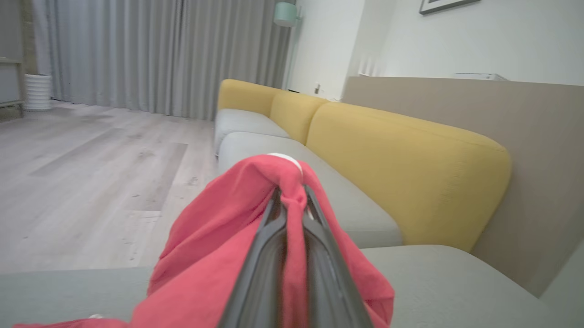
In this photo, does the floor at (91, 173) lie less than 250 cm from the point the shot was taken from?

Yes

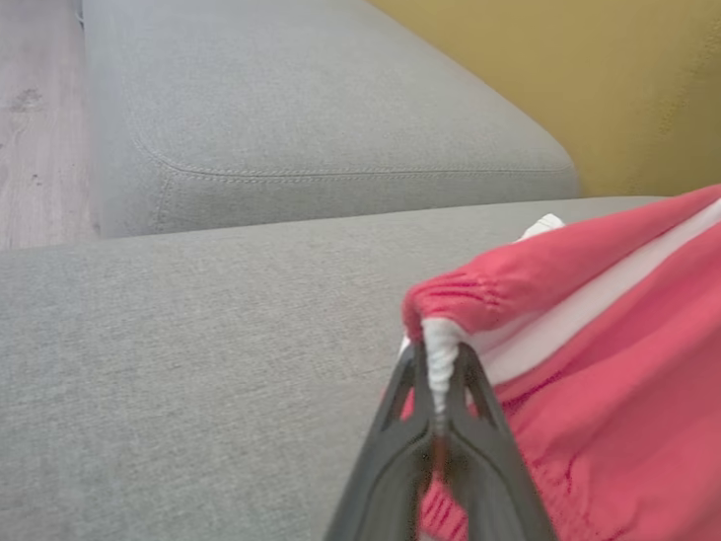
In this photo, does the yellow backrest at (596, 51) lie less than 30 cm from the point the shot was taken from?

No

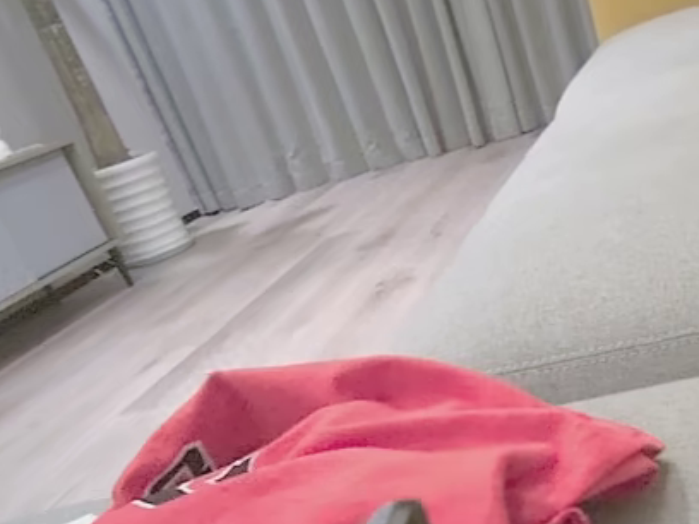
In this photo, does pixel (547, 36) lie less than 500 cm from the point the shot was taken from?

Yes

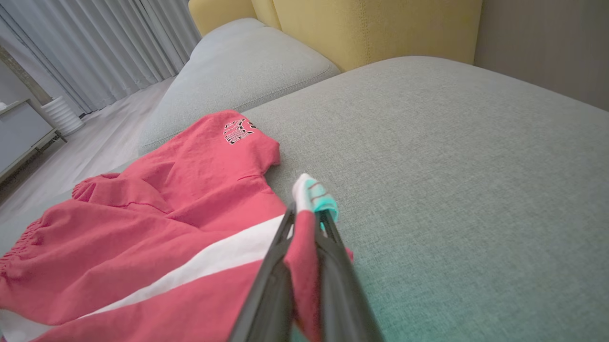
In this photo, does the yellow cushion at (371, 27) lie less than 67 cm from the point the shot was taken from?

Yes

